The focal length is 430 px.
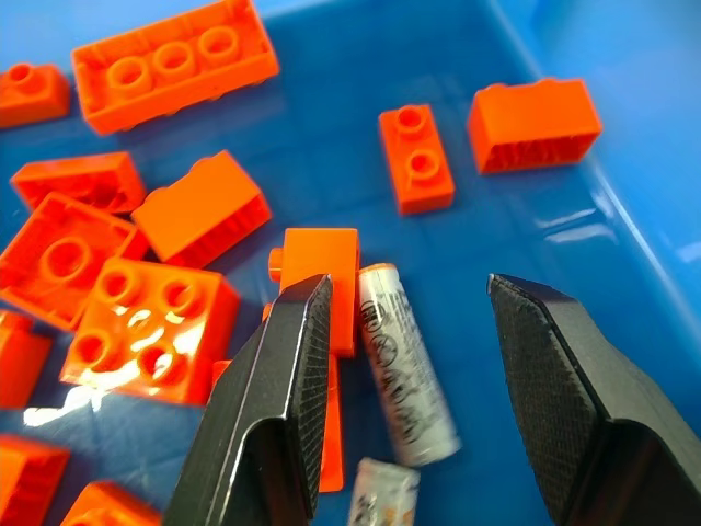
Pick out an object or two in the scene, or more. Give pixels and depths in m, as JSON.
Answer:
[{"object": "battery", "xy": [403, 378], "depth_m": 0.111}]

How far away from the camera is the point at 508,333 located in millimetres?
94

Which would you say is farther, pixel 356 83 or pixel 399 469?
pixel 356 83

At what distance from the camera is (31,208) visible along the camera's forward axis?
0.144 metres

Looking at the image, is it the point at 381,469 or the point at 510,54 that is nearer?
the point at 381,469

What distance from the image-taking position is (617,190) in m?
0.134

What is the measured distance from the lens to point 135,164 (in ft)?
0.493

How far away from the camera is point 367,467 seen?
104 mm

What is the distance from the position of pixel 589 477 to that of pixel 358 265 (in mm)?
78

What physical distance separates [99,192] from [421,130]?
4.06 inches

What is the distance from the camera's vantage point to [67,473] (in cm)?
11.6

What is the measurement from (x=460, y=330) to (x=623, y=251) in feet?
0.181

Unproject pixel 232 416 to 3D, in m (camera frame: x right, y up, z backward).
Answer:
(-0.016, -0.023, -0.063)

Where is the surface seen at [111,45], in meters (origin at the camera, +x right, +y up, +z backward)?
(-0.081, 0.075, -0.148)

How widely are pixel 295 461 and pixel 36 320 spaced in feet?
0.359

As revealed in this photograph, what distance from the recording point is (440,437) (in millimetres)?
107

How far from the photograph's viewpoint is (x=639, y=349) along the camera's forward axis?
0.118 m

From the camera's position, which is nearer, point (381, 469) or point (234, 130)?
point (381, 469)
